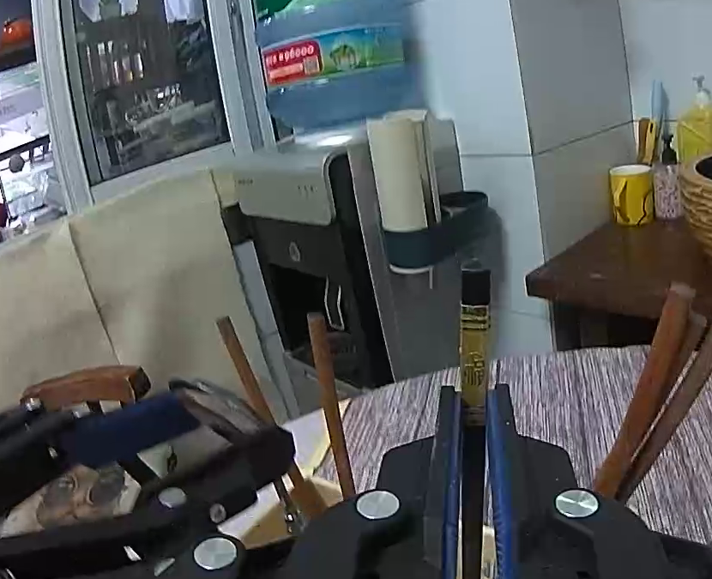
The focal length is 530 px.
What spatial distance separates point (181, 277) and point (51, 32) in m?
0.53

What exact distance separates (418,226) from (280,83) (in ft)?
1.10

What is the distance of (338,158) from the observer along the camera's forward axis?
2.477 ft

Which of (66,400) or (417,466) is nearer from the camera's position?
(417,466)

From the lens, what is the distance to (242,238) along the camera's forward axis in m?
1.05

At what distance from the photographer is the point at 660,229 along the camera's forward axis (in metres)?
0.84

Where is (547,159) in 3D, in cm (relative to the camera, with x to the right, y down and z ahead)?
(31.4, -21.7, 81.8)

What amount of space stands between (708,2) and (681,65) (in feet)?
0.50

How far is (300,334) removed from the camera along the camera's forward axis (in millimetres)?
1081

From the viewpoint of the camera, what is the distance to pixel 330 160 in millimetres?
749

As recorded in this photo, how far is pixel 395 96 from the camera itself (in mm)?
862

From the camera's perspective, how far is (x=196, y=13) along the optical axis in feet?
3.17

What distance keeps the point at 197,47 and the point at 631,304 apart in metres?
0.95

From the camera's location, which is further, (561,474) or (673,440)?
(673,440)

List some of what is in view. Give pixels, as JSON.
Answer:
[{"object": "chopstick", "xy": [475, 330]}]

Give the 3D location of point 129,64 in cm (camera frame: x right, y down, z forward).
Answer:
(-47.2, -42.7, 91.5)

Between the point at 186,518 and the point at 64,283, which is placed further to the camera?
the point at 64,283

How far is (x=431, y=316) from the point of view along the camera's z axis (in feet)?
3.05
